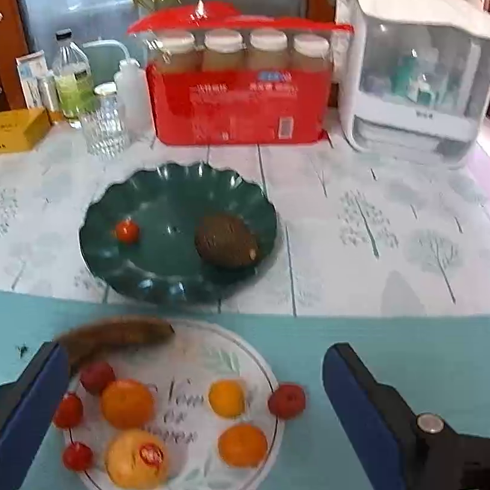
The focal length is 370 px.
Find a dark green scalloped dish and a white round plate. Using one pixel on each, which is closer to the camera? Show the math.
Dark green scalloped dish: pixel (177, 193), depth ≈ 50.8 cm
White round plate: pixel (224, 484), depth ≈ 26.1 cm
Comparison: 26.1 < 50.8
Closer: white round plate
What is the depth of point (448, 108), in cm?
46.0
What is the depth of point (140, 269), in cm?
42.2
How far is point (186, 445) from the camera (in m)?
0.29
